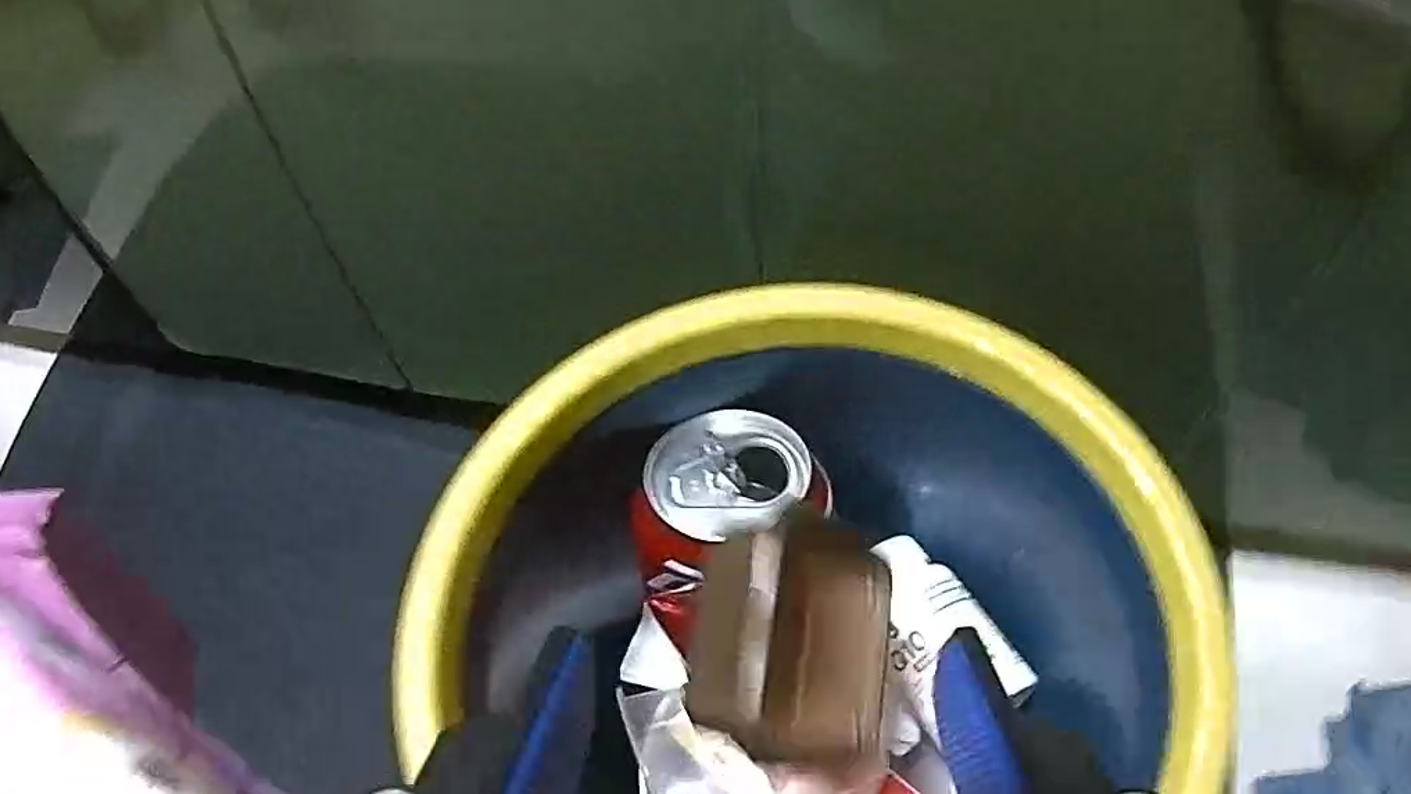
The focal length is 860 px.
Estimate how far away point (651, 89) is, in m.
0.499
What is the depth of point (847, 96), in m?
0.480
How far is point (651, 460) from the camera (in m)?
0.276
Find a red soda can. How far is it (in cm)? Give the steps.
Location: (726, 474)
Opposite edges: (641, 572), (792, 428)
Size in pixels = √((792 − 641)² + (572 − 428)²) = 209 px
Physical size ≈ 6.8 cm
Depth = focal length × physical size / size in pixels = 860 × 6.8 / 209 = 28.0 cm
